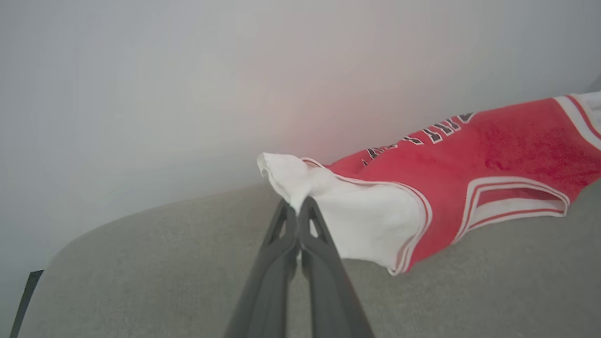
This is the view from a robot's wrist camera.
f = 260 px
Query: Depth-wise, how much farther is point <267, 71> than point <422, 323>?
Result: roughly 14.4 centimetres
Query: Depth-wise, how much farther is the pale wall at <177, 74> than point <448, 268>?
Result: roughly 9.6 centimetres
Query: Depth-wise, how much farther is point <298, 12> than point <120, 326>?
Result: roughly 8.6 centimetres
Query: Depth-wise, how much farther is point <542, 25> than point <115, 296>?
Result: roughly 13.4 centimetres
